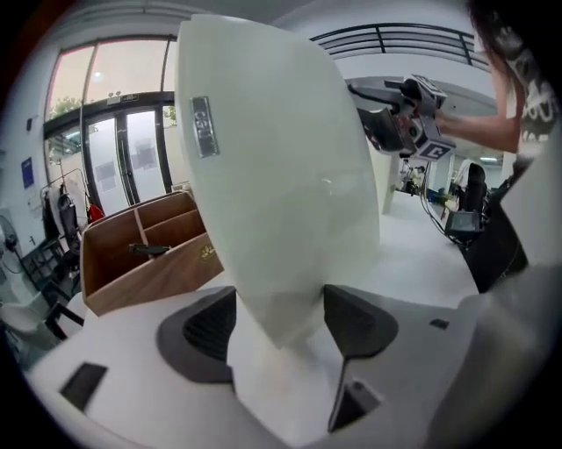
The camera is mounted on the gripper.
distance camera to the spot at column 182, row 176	2385 mm
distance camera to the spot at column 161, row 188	2111 mm
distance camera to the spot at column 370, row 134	196 mm
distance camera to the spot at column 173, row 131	1945 mm
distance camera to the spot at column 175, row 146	2079 mm
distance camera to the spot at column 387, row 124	174 mm
